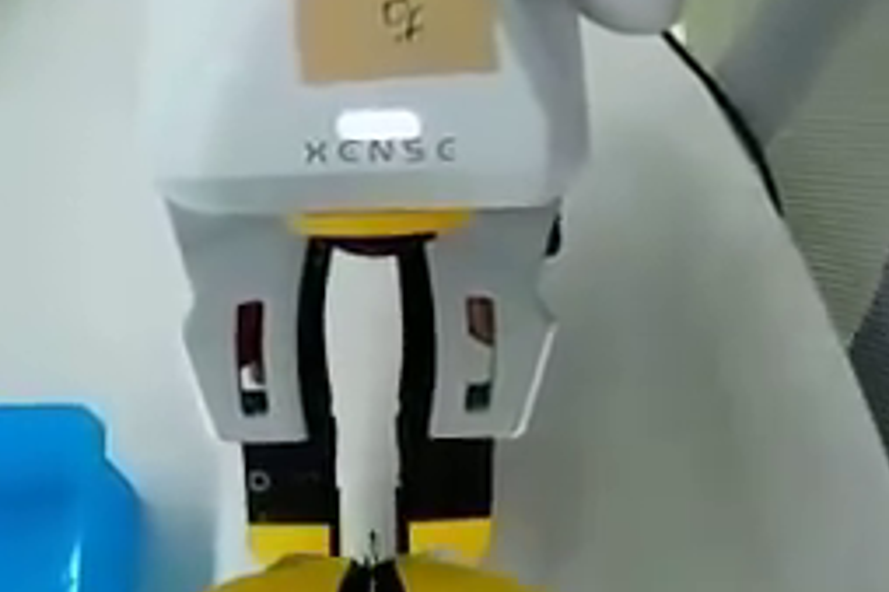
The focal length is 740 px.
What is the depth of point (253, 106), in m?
0.09
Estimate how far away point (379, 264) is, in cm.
30.1
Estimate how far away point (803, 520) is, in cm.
20.7
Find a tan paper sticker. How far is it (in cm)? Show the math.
Location: (386, 19)
Opposite edges: (300, 28), (495, 14)
Size in the image = √((495 - 300)² + (28 - 14)²) = 196 px
Physical size ≈ 2.5 cm
Depth = focal length · physical size / size in the image = 740 · 2.5 / 196 = 9.4 cm
